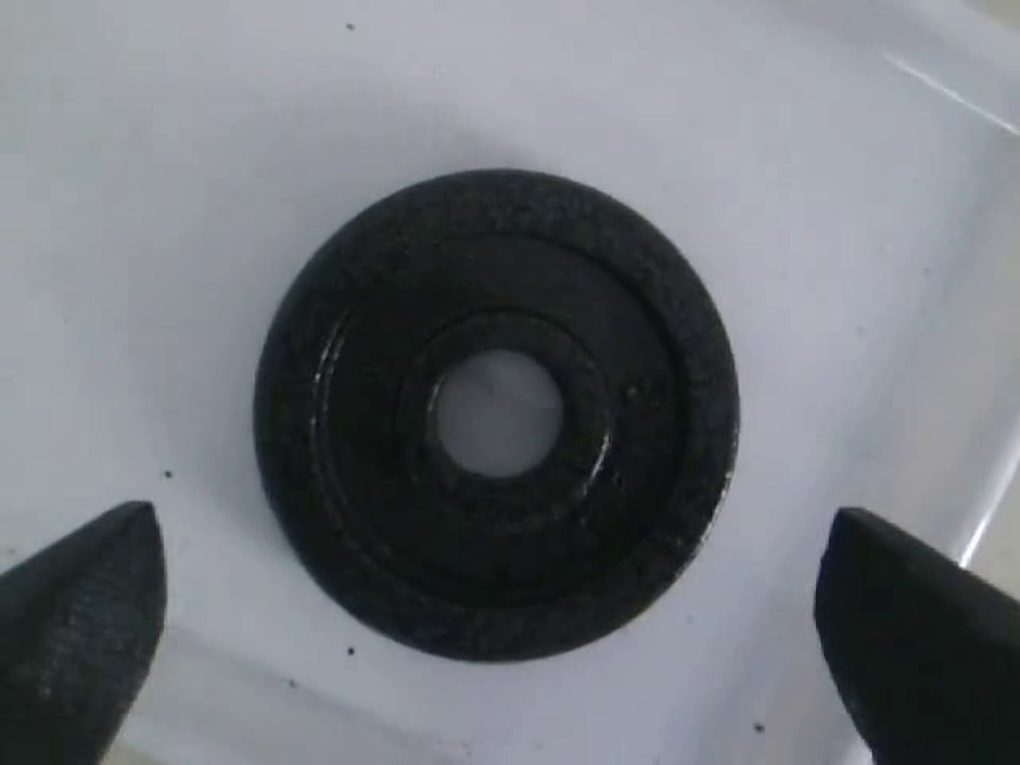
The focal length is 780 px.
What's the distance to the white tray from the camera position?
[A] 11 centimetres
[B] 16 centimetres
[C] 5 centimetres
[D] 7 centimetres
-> B
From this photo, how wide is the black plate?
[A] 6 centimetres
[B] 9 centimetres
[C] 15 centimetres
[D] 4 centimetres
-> B
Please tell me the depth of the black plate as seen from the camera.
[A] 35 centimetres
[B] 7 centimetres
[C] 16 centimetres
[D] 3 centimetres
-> C
